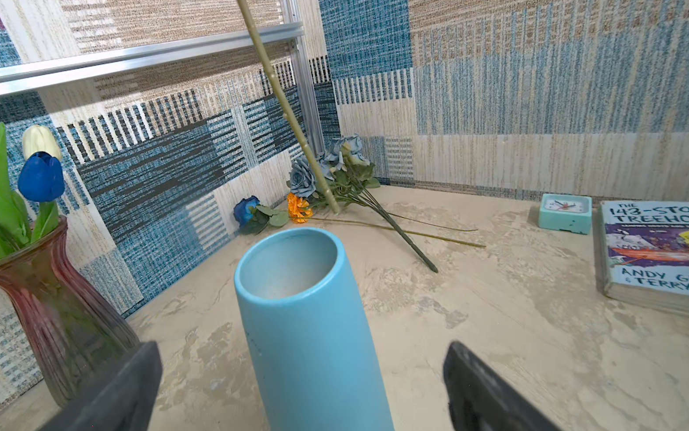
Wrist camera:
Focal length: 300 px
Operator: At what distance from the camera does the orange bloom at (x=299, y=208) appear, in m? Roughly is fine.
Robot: 0.65
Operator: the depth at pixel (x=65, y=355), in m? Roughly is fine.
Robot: 0.31
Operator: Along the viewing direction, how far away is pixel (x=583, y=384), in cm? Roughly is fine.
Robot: 33
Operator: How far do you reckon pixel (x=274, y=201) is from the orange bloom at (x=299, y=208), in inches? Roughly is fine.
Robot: 6
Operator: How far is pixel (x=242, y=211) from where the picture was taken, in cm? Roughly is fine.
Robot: 65
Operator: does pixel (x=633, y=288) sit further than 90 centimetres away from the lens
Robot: no
